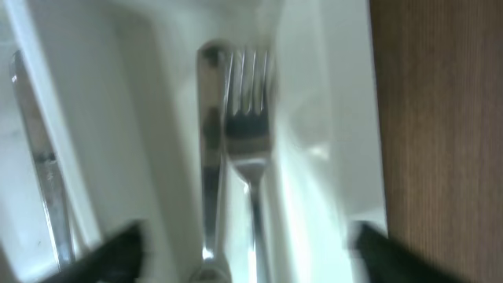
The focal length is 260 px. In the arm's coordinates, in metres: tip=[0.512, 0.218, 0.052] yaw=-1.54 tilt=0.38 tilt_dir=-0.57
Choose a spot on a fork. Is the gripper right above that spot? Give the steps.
Fork: pixel (247, 134)
Where the gripper would land: (228, 189)
Error right in the picture ≈ 0.010 m
Error up in the picture ≈ 0.033 m
Picture right, in the arm's axes = (cos(yaw), sin(yaw)) = (cos(-1.54), sin(-1.54)) = (0.031, -1.000)
Picture up, in the arm's axes = (-sin(yaw), cos(yaw)) = (1.000, 0.031)
Move = error right · picture right + error up · picture up = 0.010 · (0.031, -1.000) + 0.033 · (1.000, 0.031) = (0.033, -0.009) m
Goal = tip + move = (0.512, 0.218) + (0.033, -0.009) = (0.545, 0.209) m
Distance to move = √(0.033² + (-0.009)²) = 0.034 m
Lined up (within 0.02 m)? 0.034 ≥ 0.02, so no
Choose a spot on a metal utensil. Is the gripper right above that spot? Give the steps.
Metal utensil: pixel (214, 53)
Where the gripper would land: (228, 189)
Error right in the picture ≈ -0.008 m
Error up in the picture ≈ 0.075 m
Picture right, in the arm's axes = (cos(yaw), sin(yaw)) = (cos(-1.54), sin(-1.54)) = (0.031, -1.000)
Picture up, in the arm's axes = (-sin(yaw), cos(yaw)) = (1.000, 0.031)
Move = error right · picture right + error up · picture up = -0.008 · (0.031, -1.000) + 0.075 · (1.000, 0.031) = (0.075, 0.010) m
Goal = tip + move = (0.512, 0.218) + (0.075, 0.010) = (0.587, 0.228) m
Distance to move = √(0.075² + 0.010²) = 0.076 m
Lined up (within 0.02 m)? 0.076 ≥ 0.02, so no
